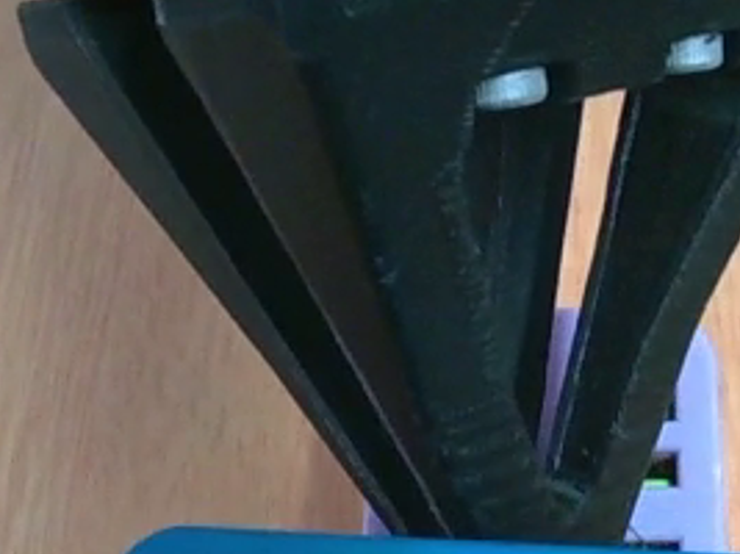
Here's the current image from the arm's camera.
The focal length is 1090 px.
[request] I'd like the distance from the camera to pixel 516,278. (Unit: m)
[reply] 0.132 metres
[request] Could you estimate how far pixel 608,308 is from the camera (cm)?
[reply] 11.5 centimetres
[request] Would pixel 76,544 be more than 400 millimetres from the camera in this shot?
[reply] no
